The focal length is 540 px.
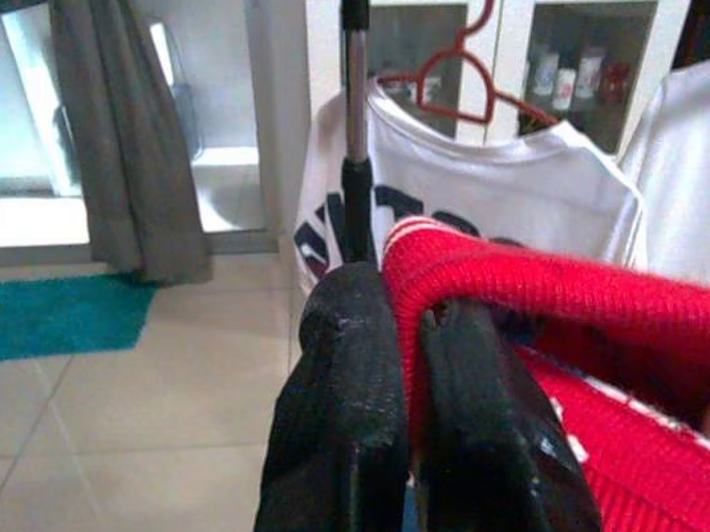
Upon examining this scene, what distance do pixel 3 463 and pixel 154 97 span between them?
863mm

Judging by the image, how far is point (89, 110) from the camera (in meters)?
1.243

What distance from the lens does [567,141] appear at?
1.437 feet

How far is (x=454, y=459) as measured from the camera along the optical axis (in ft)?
0.201

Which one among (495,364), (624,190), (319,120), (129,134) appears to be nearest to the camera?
(495,364)

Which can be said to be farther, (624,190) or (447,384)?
(624,190)

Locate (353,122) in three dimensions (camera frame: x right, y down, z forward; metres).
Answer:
(-0.001, -0.127, 0.472)

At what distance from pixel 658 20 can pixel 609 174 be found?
78.6 cm

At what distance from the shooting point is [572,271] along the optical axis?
76 millimetres

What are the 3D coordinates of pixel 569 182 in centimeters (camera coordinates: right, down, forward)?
(18.2, -7.1, 45.2)

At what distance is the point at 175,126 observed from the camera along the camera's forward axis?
52.55 inches

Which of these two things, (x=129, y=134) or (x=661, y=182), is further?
(x=129, y=134)

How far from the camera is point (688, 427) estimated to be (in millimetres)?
88

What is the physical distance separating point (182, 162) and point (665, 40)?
113.0 centimetres

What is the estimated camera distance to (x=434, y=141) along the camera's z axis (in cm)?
50.8

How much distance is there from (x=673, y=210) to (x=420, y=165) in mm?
349

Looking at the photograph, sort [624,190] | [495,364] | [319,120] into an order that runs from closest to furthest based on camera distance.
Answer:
[495,364] < [624,190] < [319,120]

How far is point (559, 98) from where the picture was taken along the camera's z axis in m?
1.134

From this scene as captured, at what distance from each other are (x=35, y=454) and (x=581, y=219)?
1.150 metres

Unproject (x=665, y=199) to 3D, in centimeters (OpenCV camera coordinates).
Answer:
(37.8, -8.1, 65.0)

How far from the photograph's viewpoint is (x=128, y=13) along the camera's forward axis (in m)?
1.167

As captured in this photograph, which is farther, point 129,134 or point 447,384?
point 129,134
